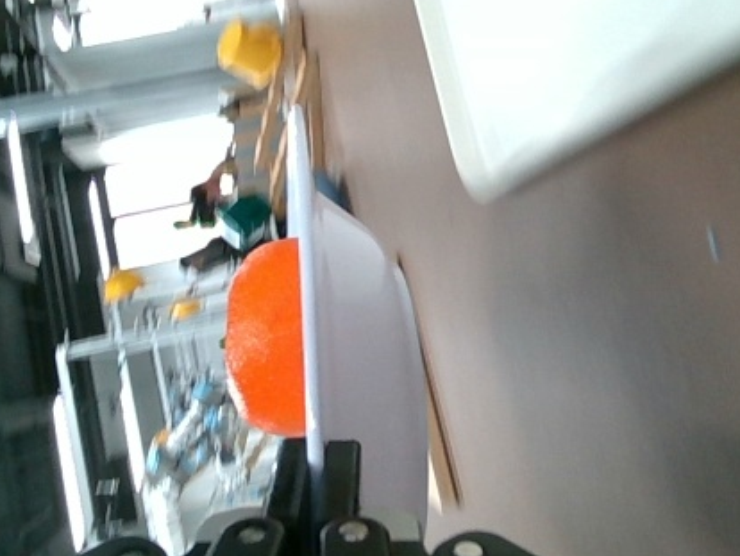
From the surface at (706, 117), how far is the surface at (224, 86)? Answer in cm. 120.5 centimetres
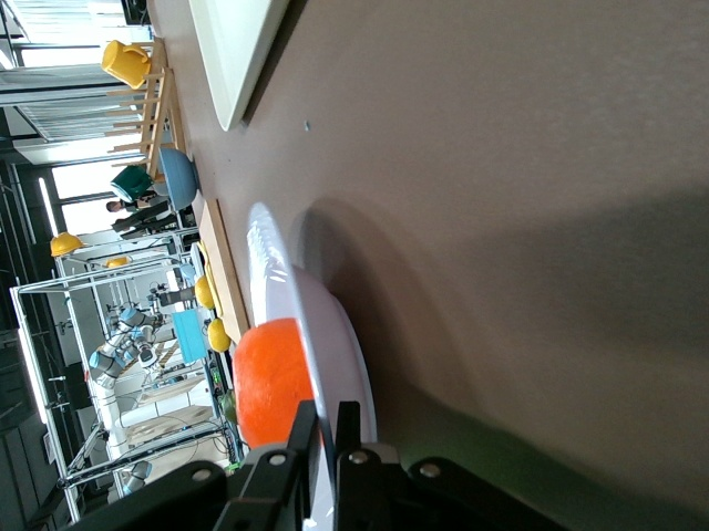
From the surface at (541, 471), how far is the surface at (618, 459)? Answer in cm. 2.8 centimetres
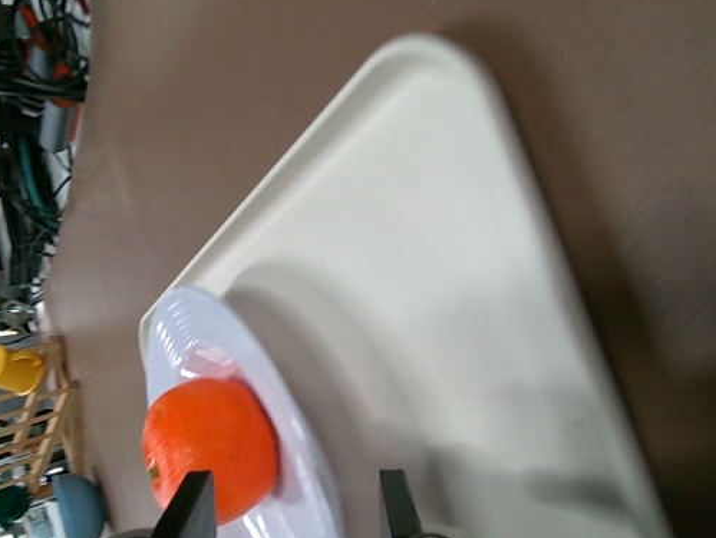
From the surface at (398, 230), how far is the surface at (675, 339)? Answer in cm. 8.9 centimetres
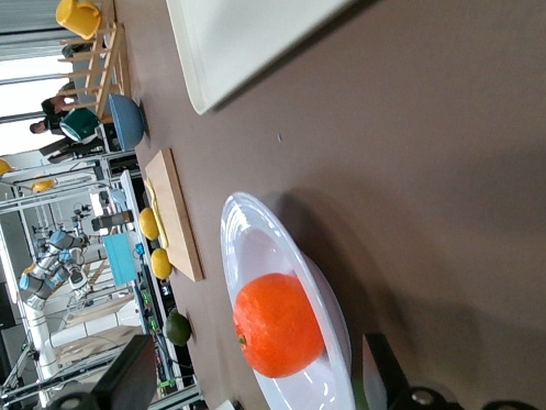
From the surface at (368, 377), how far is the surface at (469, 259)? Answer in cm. 6.7 centimetres
